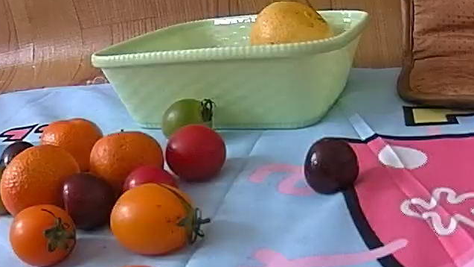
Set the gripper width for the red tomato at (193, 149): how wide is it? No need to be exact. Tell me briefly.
Around 3 centimeters, I'd say.
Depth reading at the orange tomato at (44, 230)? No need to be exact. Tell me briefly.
Roughly 23 centimeters.
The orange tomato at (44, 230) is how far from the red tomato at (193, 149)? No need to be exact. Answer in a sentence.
It comes to 9 centimeters.
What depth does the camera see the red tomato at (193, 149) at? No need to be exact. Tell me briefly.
Looks like 27 centimeters.
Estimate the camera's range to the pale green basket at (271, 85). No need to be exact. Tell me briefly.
About 31 centimeters.
